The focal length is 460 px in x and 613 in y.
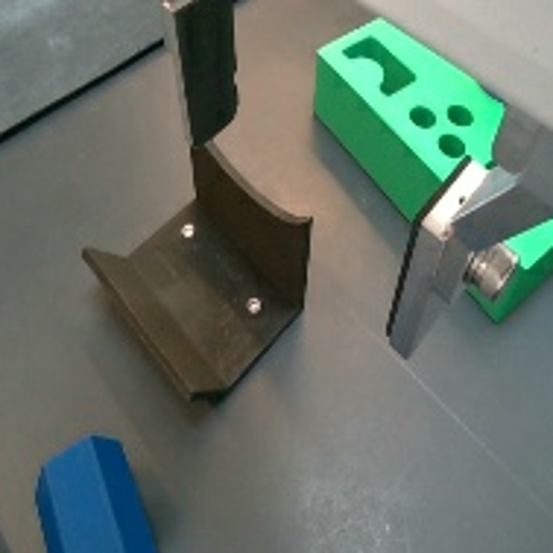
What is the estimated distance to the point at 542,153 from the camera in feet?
0.282

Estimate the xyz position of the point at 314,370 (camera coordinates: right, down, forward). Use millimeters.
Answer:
(27, 50, 320)

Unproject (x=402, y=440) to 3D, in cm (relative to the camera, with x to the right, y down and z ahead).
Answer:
(8.3, 8.1, 29.7)

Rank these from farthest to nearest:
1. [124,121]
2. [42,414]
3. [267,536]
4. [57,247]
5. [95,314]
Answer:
[124,121] → [57,247] → [95,314] → [42,414] → [267,536]

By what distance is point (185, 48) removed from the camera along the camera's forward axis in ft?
0.471

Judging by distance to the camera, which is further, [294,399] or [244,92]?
[244,92]

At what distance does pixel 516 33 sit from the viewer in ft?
0.219

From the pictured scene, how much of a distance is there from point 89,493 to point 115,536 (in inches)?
0.92

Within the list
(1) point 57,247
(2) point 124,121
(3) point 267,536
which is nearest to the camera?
(3) point 267,536

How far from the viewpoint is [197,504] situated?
0.276 m

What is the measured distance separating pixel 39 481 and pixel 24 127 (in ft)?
0.956

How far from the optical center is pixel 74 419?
299 millimetres

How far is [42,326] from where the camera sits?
1.090ft

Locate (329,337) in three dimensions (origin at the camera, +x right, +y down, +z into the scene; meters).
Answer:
(0.038, 0.034, 0.333)

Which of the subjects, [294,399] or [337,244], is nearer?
[294,399]

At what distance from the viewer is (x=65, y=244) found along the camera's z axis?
1.209 feet

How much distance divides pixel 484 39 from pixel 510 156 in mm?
30

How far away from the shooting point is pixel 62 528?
8.85 inches

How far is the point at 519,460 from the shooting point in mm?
291

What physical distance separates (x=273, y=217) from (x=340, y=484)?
13.6 cm

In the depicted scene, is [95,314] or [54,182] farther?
[54,182]

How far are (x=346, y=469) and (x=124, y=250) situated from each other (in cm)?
21.4

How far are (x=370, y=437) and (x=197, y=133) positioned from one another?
0.202 meters
